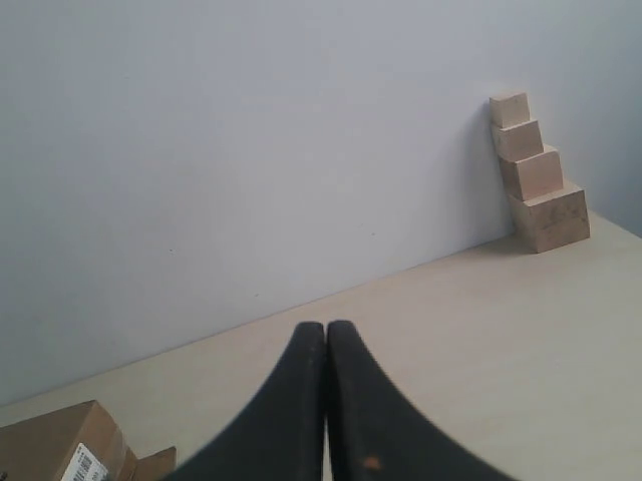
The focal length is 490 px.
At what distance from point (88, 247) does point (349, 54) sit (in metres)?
0.475

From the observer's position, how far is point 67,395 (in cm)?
80.8

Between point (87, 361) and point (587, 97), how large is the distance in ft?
2.900

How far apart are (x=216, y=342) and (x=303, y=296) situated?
159 mm

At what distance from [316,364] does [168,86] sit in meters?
0.645

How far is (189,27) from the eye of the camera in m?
0.645

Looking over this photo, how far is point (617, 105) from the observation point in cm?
74.0

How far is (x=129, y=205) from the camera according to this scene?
2.388 ft

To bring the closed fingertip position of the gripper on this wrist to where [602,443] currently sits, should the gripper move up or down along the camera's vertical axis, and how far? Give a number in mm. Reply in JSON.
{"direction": "down", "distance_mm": 161}

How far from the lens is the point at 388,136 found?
28.38 inches

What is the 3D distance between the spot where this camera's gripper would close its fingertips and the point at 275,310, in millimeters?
710

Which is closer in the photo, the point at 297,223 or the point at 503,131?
the point at 503,131

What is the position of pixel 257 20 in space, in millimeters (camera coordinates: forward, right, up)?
(648, -80, 261)

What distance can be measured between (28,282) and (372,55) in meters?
0.612

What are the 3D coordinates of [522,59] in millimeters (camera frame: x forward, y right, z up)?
(698, 284, 225)

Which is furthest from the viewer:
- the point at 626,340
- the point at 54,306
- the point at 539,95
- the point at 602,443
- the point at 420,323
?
the point at 54,306

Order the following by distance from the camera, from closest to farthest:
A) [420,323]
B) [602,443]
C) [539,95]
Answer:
[602,443]
[420,323]
[539,95]

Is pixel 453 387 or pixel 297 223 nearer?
pixel 453 387

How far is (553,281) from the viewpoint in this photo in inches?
25.88

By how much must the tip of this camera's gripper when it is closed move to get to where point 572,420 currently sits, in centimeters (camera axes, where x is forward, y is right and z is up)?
(34.4, 23.4, -15.2)

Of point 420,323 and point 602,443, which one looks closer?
point 602,443

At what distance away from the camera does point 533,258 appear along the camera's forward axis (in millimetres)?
722

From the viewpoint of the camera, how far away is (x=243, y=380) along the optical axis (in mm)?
685

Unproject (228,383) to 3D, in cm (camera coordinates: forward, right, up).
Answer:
(69.2, -12.6, -22.7)

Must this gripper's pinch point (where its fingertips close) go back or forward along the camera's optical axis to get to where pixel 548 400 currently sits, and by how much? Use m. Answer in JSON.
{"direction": "forward", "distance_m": 0.373}

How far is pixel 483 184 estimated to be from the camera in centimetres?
76.4

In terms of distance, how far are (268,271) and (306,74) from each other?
0.308m
